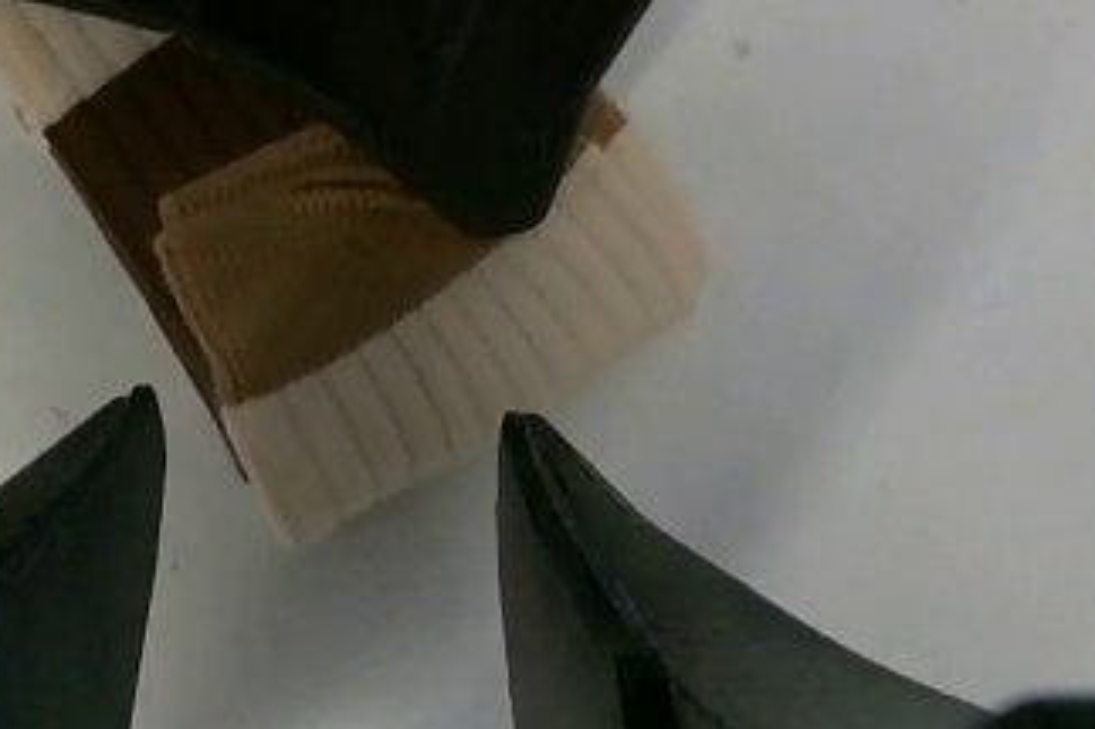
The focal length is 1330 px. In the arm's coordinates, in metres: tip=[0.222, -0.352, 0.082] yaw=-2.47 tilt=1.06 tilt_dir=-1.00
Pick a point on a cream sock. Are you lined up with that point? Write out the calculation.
Cream sock: at (472, 323)
Where the gripper would land if lowered vertically: (289, 453)
Error right in the image ≈ 0.028 m
Error up in the image ≈ 0.021 m
Image right, in the arm's axes = (cos(yaw), sin(yaw)) = (cos(-2.47), sin(-2.47)) = (-0.783, -0.622)
Image up, in the arm's axes = (-sin(yaw), cos(yaw)) = (0.622, -0.783)
Move = error right × image right + error up × image up = 0.028 × (-0.783, -0.622) + 0.021 × (0.622, -0.783) = (-0.009, -0.034) m
Goal = tip + move = (0.222, -0.352) + (-0.009, -0.034) = (0.213, -0.386) m
Distance to move = √((-0.009)² + (-0.034)²) = 0.035 m
Lined up (within 0.02 m)? 0.035 ≥ 0.02, so no
